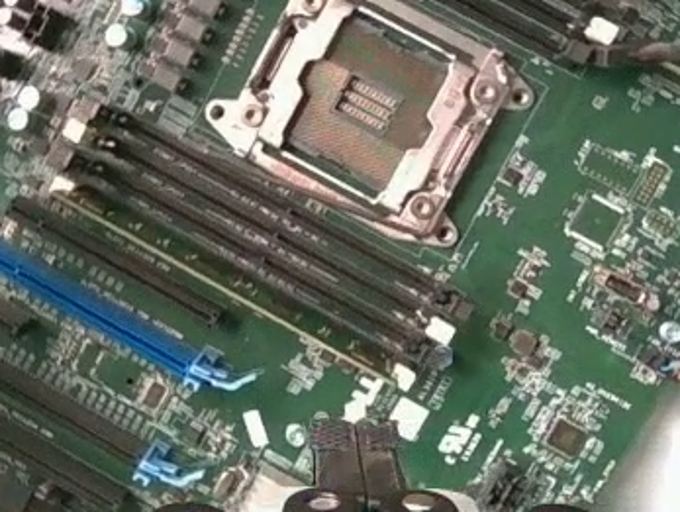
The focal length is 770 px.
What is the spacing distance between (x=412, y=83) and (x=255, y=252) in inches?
3.28

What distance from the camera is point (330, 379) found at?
29.3 cm

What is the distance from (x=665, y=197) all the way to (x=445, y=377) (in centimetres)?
10.2

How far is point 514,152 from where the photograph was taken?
0.279m

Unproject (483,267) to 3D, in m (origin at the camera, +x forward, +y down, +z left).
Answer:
(0.285, 0.004, -0.052)

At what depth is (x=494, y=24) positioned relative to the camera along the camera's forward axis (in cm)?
27.0

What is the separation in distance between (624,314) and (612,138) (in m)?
0.063

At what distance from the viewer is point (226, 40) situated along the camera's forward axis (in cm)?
28.0

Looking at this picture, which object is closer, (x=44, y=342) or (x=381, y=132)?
(x=381, y=132)

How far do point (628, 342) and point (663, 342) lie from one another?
12 millimetres

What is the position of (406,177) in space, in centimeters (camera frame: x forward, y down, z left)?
(27.7, -2.8, -2.4)

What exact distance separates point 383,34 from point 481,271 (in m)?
0.093

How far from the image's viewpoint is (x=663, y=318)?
28.3 cm

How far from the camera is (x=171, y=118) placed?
0.285 metres

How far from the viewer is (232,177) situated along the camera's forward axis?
281 mm

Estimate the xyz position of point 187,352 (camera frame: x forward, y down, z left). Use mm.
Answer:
(290, 36, 57)

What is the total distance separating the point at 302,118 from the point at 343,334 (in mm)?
81

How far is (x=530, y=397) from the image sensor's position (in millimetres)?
289

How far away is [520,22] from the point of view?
272 mm
